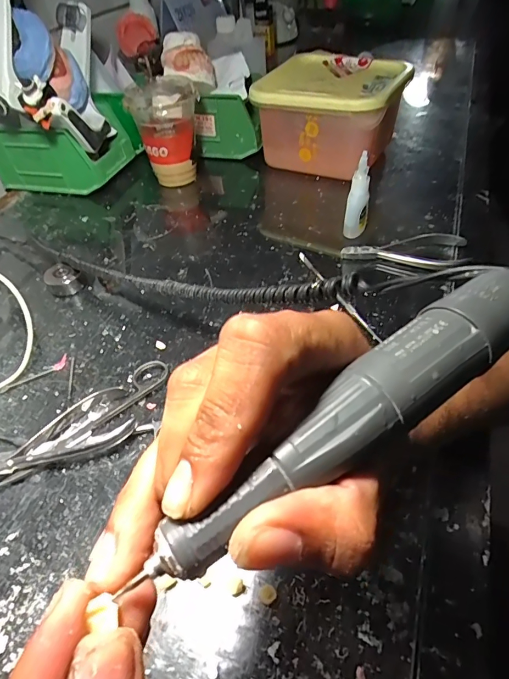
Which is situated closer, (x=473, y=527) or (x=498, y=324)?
(x=498, y=324)

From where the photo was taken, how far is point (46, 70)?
1.546ft

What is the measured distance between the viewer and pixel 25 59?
44.7 centimetres

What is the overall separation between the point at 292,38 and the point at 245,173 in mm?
877

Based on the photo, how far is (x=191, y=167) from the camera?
21.82 inches

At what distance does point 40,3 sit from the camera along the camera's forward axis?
0.611 m

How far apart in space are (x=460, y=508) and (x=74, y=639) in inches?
9.03

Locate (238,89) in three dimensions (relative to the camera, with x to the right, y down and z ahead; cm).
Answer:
(-2.3, -35.3, 57.3)

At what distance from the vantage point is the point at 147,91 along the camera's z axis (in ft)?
1.795

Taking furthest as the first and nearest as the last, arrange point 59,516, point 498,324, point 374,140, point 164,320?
point 374,140 → point 164,320 → point 59,516 → point 498,324

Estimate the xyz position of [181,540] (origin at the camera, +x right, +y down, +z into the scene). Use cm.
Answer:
(-1.8, 4.9, 9.9)

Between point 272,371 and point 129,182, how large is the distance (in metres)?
0.575

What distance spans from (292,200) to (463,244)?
0.210 m

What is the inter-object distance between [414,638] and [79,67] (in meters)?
0.686

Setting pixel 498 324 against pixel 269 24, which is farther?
pixel 269 24

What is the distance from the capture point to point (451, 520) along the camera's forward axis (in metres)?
0.243

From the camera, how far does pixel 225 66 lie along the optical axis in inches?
23.94

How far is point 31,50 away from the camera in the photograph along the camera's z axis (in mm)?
450

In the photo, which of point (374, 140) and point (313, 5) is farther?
point (313, 5)

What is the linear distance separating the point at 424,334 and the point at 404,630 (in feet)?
0.568

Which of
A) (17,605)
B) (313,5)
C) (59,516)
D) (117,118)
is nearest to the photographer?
(17,605)

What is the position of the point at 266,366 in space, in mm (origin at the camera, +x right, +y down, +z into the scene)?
(3, 7, 103)

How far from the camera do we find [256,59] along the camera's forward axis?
77.7cm
